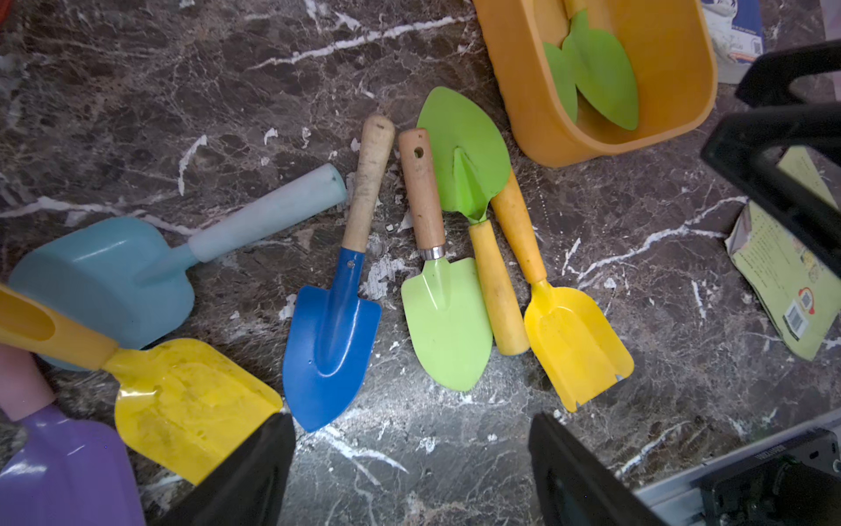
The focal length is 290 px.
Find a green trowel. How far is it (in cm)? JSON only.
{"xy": [448, 322], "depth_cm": 23.2}
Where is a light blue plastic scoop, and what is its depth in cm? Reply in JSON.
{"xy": [106, 275], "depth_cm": 18.0}
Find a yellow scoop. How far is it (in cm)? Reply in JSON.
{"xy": [191, 406], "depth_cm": 19.4}
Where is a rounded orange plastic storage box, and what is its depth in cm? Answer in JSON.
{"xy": [658, 28], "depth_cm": 25.7}
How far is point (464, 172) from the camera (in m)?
0.226
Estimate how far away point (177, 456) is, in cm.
18.3
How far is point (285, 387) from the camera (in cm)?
20.7
